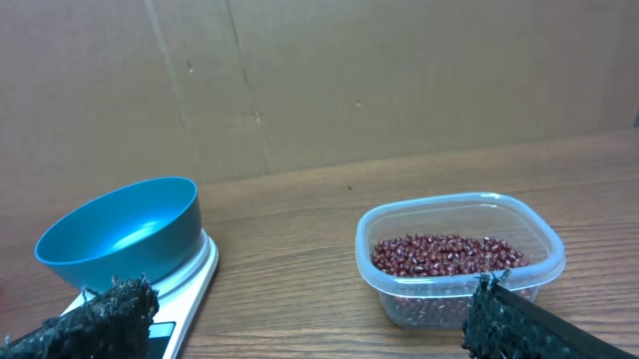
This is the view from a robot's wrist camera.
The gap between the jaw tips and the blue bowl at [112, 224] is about 41.5 centimetres.
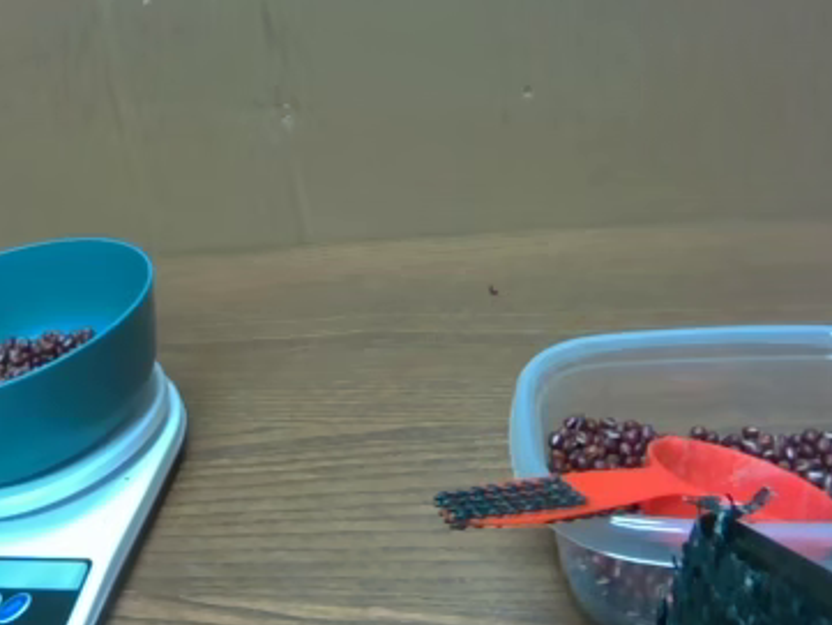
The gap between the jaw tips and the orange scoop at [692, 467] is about 23.0 centimetres.
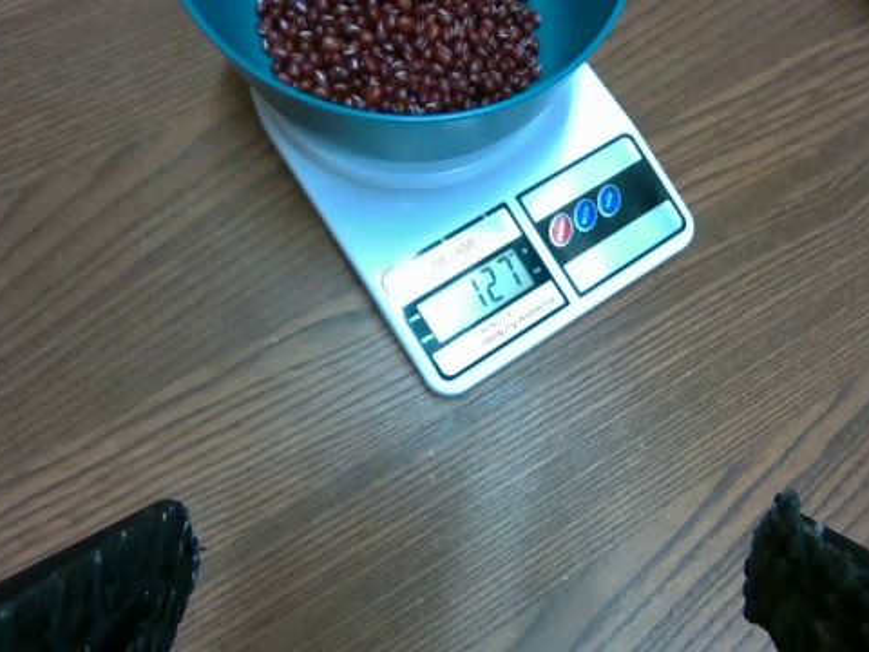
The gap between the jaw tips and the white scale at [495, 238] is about 18.8 centimetres.
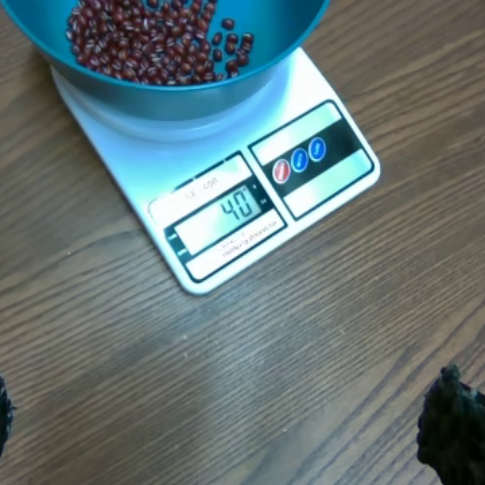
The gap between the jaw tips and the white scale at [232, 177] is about 18.8 centimetres.
